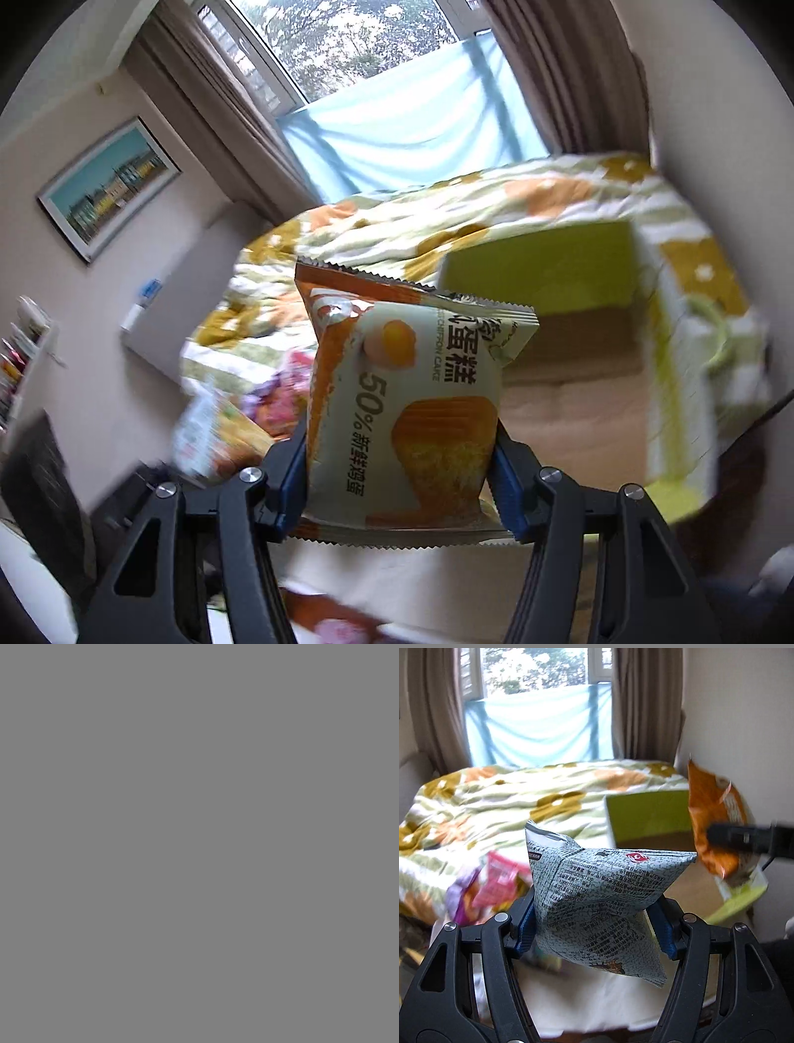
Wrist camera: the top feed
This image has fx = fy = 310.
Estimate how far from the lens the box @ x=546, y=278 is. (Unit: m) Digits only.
0.343

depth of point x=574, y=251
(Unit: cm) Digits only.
30.8

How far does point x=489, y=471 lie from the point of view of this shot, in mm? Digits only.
91

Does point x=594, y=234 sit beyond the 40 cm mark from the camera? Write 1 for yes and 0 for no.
0

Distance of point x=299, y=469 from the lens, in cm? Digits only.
7.9

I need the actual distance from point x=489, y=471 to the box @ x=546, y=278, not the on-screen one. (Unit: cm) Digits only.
31.9

